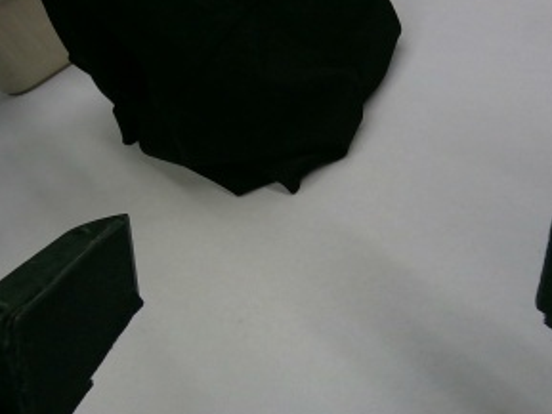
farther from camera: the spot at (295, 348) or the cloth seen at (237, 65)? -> The more distant is the cloth seen at (237, 65).
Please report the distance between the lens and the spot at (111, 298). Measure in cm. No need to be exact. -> Around 8 cm.
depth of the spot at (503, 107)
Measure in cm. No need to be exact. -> About 20 cm from the camera.
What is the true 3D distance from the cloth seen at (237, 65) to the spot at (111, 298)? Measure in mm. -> 140 mm
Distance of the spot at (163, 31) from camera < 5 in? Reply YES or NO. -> NO.
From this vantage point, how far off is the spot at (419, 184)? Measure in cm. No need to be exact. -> Approximately 19 cm.
